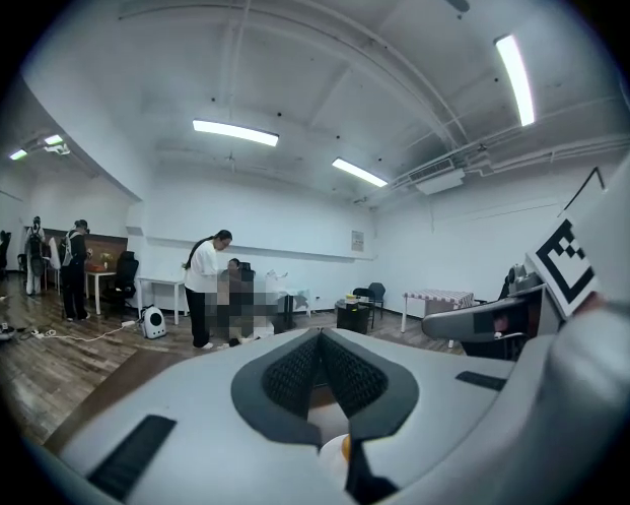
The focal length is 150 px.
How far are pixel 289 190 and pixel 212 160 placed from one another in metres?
1.982

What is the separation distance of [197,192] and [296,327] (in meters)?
3.661

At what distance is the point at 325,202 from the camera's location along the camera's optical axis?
4.169 m

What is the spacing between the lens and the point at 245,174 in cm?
331.7

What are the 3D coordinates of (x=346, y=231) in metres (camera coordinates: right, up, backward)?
(0.924, 0.628, -4.428)

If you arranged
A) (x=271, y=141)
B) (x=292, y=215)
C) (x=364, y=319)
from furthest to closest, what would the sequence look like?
(x=292, y=215) → (x=364, y=319) → (x=271, y=141)

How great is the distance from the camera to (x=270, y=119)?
216.7cm

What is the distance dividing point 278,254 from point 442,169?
400.3 centimetres

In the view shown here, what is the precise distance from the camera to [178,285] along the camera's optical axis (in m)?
2.253

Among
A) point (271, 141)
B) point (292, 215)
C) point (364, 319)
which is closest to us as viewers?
point (271, 141)

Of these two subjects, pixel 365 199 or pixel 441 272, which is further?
pixel 365 199

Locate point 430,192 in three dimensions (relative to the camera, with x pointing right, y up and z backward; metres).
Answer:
(2.734, 1.423, -2.978)

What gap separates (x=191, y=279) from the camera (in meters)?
1.653

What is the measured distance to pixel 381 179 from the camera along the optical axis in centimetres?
280.6

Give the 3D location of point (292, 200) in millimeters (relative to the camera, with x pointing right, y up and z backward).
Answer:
(-574, 1325, -3794)

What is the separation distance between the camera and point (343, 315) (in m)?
2.650

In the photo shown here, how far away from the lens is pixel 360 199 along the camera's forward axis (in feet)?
14.181

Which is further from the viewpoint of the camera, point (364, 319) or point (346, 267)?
point (346, 267)

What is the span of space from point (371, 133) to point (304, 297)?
3362 mm

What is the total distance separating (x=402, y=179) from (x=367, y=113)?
194.3cm

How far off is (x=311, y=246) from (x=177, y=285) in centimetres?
308.2

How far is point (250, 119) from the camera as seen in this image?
212.2 cm

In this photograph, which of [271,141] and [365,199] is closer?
[271,141]
